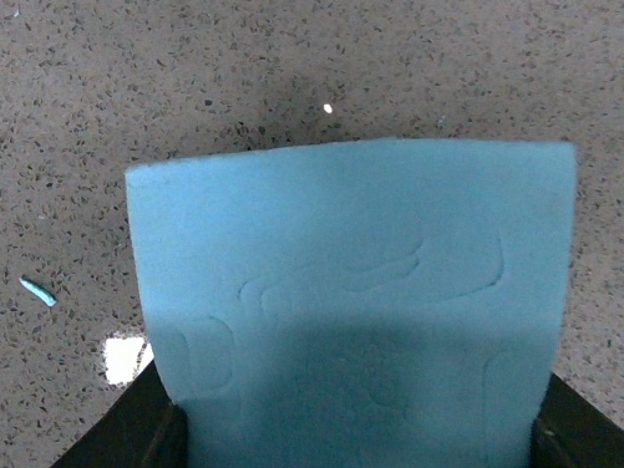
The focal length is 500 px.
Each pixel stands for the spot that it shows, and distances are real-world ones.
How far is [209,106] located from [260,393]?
0.517ft

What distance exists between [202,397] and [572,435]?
0.051 m

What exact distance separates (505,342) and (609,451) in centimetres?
1.8

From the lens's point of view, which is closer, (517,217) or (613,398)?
(517,217)

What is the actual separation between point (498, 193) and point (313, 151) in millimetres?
25

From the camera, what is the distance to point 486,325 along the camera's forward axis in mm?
68

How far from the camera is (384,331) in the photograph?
6.8 centimetres

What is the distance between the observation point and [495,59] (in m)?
0.221

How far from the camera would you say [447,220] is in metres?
0.067

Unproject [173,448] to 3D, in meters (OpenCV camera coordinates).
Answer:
(-0.018, 0.028, 0.065)

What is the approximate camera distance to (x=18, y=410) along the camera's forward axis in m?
0.193

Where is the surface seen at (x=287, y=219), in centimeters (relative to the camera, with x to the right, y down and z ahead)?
(-0.3, -0.2, 6.7)

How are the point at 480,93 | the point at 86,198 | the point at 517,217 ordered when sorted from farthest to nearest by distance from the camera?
1. the point at 480,93
2. the point at 86,198
3. the point at 517,217

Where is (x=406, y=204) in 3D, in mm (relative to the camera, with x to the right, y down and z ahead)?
(13, -4, 67)

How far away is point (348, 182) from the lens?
0.219 feet

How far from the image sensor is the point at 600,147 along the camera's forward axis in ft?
0.748

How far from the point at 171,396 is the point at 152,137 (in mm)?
150

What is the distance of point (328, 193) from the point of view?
6.7 centimetres

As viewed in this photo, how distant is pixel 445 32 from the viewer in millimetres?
218

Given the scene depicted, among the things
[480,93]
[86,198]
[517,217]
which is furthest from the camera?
[480,93]

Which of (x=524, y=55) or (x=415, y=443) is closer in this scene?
(x=415, y=443)

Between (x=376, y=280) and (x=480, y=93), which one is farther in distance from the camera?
(x=480, y=93)

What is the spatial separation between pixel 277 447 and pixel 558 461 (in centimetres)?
3.6
